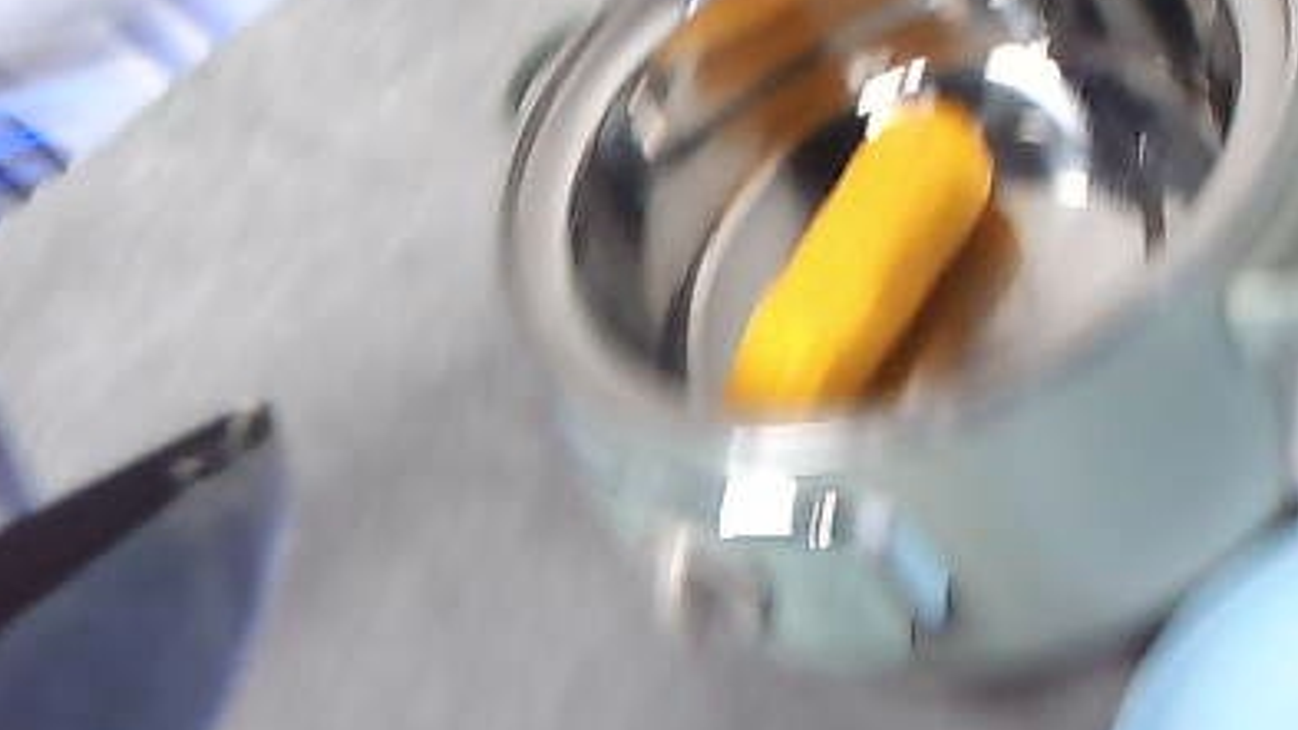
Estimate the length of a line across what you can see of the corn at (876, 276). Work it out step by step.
Physical size: about 4.4 cm
Edges: (806, 231), (926, 308)
Size in the image = sqrt((926 - 806)^2 + (308 - 231)^2) = 143 px
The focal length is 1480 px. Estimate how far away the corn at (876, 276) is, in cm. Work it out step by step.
Depth = focal length * physical size / size in the image = 1480 * 4.4 / 143 = 45.5 cm
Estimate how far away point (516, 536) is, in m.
0.53
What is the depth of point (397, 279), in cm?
64.9
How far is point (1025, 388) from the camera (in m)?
0.34
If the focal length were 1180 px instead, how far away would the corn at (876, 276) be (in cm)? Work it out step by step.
Depth = focal length * physical size / size in the image = 1180 * 4.4 / 143 = 36.3 cm
